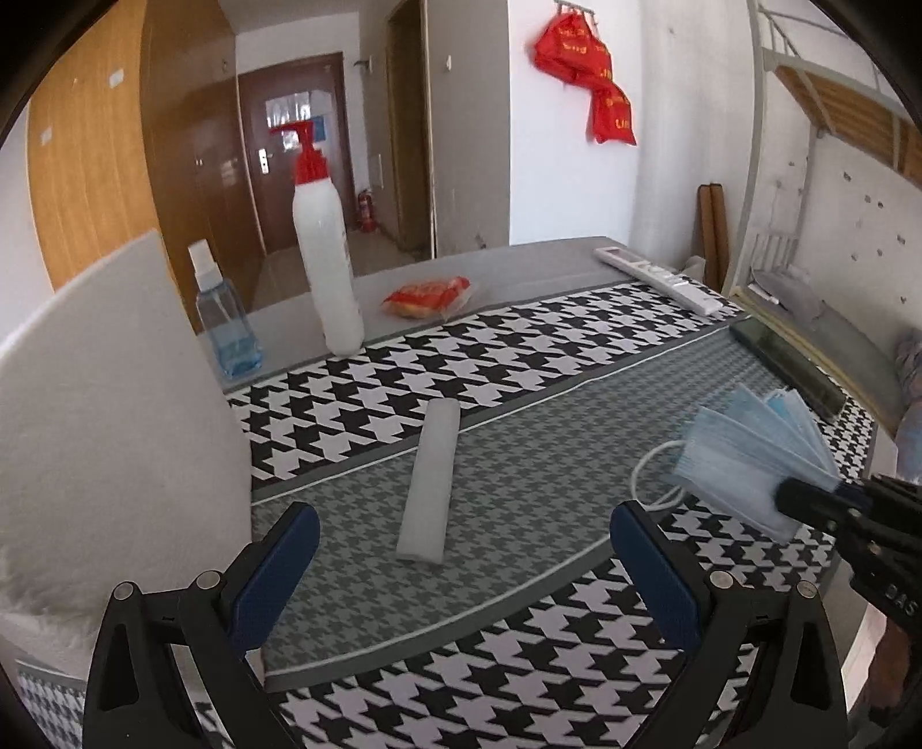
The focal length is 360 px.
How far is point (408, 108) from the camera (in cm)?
186.6
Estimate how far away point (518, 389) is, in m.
0.253
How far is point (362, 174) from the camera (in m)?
2.970
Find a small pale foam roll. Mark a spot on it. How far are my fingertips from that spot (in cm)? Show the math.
Where the fingertips would meet: at (462, 493), depth: about 13.1 cm
Small pale foam roll: at (424, 526), depth: about 16.6 cm
Forward = object depth - fingertip depth = 16.6 - 13.1 = 3.5 cm
Right of the fingertips: about -1.9 cm
Down from the fingertips: about 2.7 cm
Total distance = sqrt(forward^2 + right^2 + down^2) = sqrt(3.5^2 + (-1.9)^2 + 2.7^2) = 4.8 cm
